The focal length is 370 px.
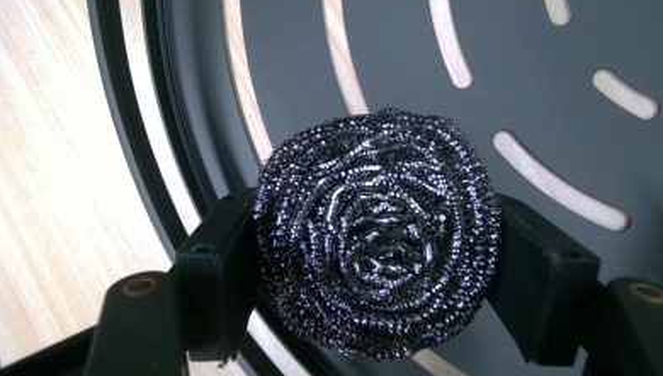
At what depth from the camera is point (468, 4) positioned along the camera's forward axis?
0.14 meters

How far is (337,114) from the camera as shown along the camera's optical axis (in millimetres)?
144

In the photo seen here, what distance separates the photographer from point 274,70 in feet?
0.48

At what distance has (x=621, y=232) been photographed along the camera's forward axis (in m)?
0.13

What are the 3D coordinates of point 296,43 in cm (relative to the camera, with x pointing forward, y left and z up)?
(14.4, 1.4, 5.7)

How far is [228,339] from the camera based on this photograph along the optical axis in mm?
68

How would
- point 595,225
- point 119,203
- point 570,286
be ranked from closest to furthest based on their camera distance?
1. point 570,286
2. point 595,225
3. point 119,203

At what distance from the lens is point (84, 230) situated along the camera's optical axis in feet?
0.52

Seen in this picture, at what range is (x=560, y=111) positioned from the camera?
5.29 inches

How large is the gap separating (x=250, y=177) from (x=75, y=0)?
0.11 m

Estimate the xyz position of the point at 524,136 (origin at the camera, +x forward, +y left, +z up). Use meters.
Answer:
(0.136, -0.071, 0.019)

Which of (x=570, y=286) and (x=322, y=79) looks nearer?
(x=570, y=286)

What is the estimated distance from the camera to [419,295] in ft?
0.22

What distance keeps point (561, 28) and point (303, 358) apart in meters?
0.16

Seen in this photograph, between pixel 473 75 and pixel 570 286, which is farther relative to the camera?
pixel 473 75

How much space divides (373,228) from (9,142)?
180 millimetres

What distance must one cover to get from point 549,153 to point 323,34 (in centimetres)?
9.6
